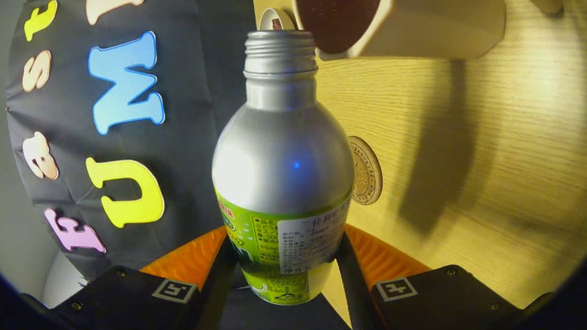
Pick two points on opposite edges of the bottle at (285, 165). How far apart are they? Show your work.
True size ≈ 5.7 cm
Opposite edges: (214, 186), (349, 147)
Size in the image = √((349 − 214)² + (186 − 147)²) = 141 px
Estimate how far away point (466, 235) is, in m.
0.151
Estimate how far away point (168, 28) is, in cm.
63.1
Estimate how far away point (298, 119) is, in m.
0.085
